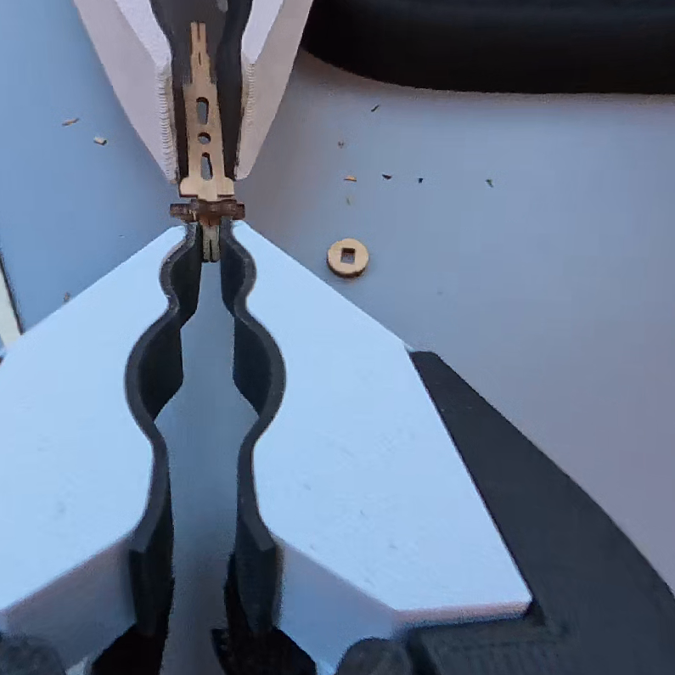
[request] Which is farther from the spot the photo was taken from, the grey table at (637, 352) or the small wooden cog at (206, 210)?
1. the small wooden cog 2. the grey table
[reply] 2.
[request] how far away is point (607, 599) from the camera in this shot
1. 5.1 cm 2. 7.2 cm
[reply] 2.
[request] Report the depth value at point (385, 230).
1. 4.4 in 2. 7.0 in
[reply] 2.
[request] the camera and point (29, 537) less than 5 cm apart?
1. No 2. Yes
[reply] 1.
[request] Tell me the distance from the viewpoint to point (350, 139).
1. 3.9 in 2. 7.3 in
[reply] 2.
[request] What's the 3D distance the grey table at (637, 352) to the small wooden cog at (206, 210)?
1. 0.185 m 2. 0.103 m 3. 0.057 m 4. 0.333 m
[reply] 2.
